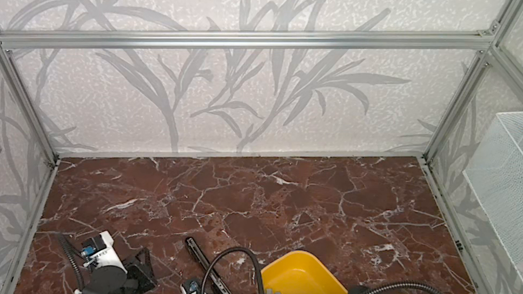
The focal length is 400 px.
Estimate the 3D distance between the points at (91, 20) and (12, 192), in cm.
50.0
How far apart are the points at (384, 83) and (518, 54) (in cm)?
29.6
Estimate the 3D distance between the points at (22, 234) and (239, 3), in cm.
83.7
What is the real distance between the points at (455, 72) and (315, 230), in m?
0.57
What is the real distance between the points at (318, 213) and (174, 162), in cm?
45.8
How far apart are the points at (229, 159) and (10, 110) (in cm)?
62.4
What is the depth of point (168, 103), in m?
1.14
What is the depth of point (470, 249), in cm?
108.8
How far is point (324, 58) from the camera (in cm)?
103.7
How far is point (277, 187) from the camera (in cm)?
116.1
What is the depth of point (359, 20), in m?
0.96
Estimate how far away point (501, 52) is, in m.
0.95
